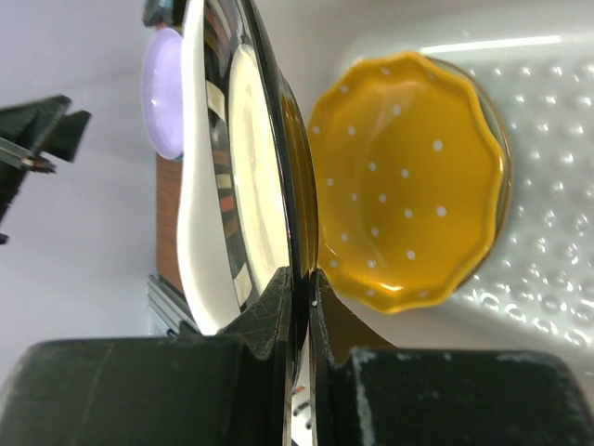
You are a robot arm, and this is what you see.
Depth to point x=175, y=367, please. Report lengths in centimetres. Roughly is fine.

3

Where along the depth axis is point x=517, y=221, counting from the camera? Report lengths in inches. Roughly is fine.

10

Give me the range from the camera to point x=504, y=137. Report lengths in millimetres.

226

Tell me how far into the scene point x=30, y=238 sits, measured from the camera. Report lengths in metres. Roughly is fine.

0.68

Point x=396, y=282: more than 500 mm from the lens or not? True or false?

False

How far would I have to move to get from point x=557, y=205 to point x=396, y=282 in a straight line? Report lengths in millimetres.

117

